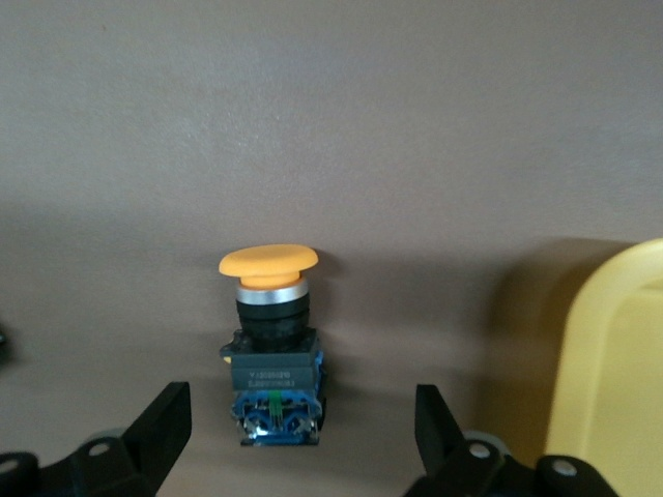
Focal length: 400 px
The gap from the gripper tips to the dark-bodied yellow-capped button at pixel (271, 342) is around 1.1 inches.
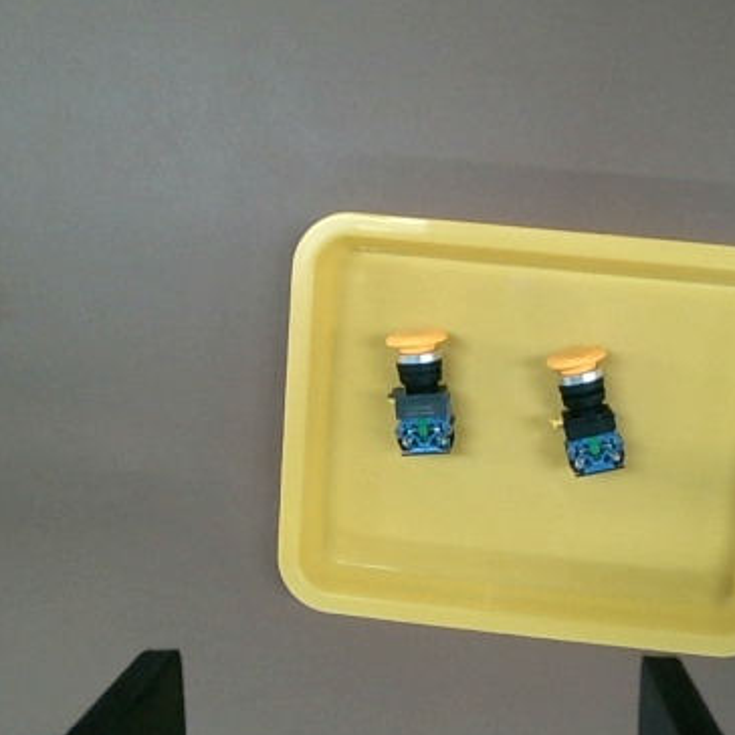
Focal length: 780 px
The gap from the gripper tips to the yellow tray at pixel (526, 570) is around 15.2 inches.
